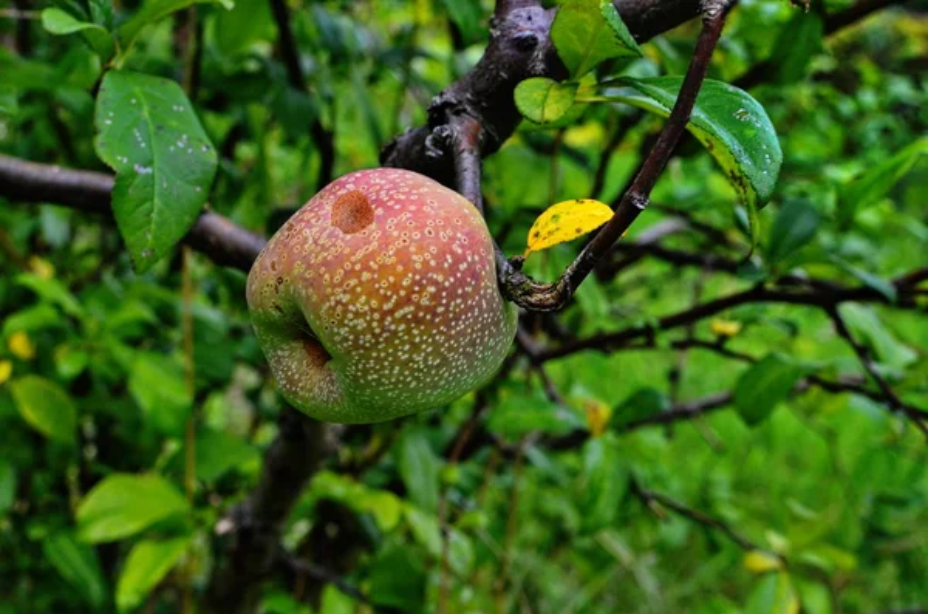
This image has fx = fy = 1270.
Operator: Jaw opening for the green leaf @ (152, 161) (centimeters)?
Robot: approximately 2.7 centimeters
Operator: What width must the gripper clear to close on the ripe apple @ (381, 299) (centimeters)?
Robot: approximately 5.4 centimeters
Operator: Pick the farther one: the ripe apple @ (381, 299) or the green leaf @ (152, 161).
Robot: the green leaf
Operator: The green leaf @ (152, 161) — how long is it (centimeters)?
Robot: approximately 4.7 centimeters
